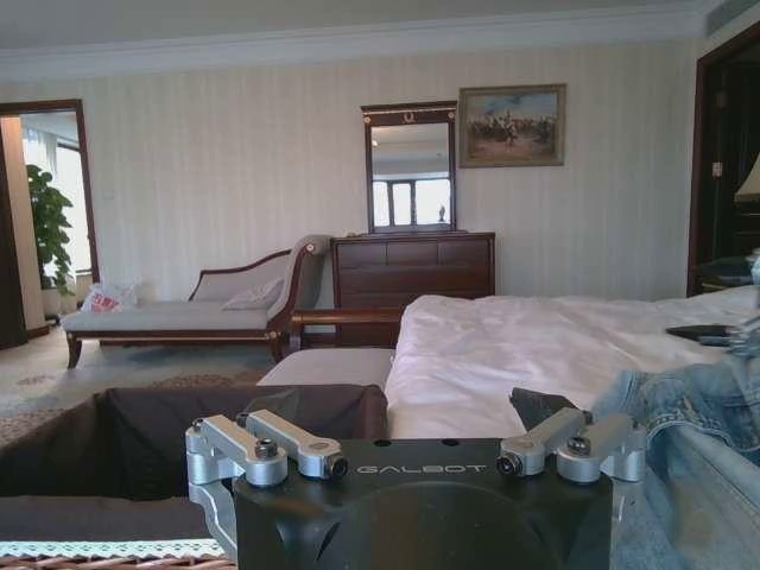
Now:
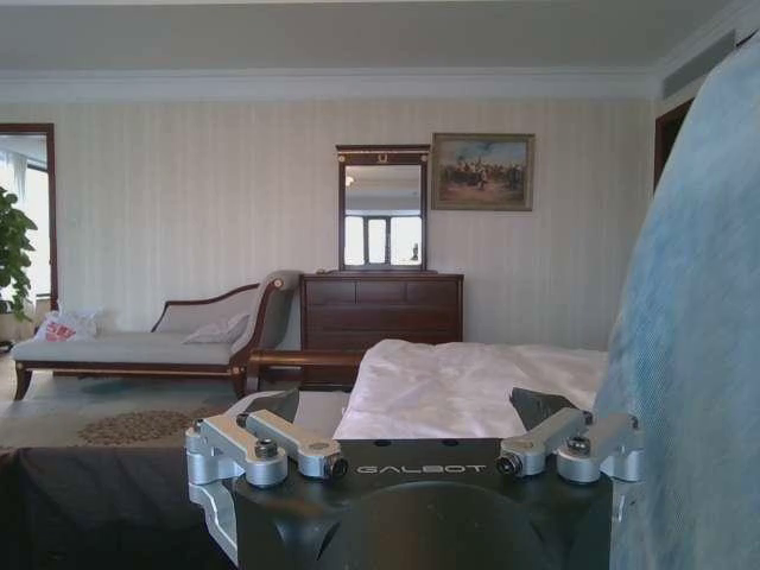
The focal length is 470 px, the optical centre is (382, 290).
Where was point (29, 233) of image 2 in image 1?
[65, 210]
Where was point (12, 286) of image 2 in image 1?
[54, 263]
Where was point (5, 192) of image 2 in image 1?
[40, 171]
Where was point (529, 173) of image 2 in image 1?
[560, 126]
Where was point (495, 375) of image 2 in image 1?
[540, 323]
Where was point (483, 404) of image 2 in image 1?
[534, 347]
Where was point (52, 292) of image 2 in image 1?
[93, 266]
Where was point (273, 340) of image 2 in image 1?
[308, 304]
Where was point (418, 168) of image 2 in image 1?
[445, 125]
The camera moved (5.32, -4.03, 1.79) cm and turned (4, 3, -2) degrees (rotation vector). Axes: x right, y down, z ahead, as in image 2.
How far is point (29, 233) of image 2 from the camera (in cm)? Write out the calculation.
Same point in image 1: (65, 210)
Lens distortion: small
With the camera's turn undone = (65, 210) rotated by (-4, -3, 2) degrees = (34, 229)
Disparity in x = 34 − 29 = 5 px, too small to triangulate
Depth by eye ≈ 480.9 cm
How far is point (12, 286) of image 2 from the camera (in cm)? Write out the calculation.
Same point in image 1: (54, 263)
Lens distortion: small
With the camera's turn undone = (54, 263) rotated by (-4, -3, 2) degrees = (17, 283)
Disparity in x = 17 − 12 = 5 px, too small to triangulate
Depth by eye ≈ 479.3 cm
